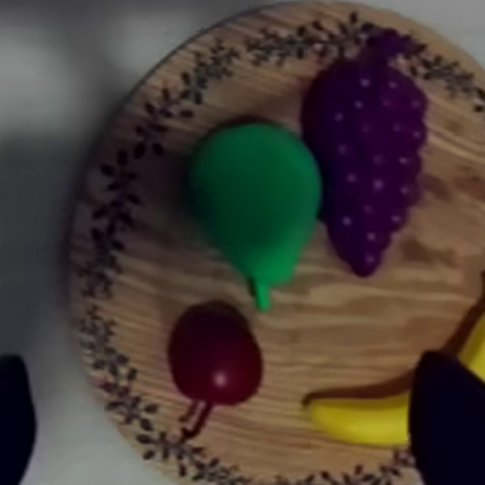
> x, y, z in inches of the pear relative to the camera (x right, y down, z forward)?
(0.1, -0.7, 11.3)
> Give three numbers, x, y, z, in inches: the position of the grapes relative to the camera, with axes x right, y down, z forward.
(2.4, -1.7, 11.8)
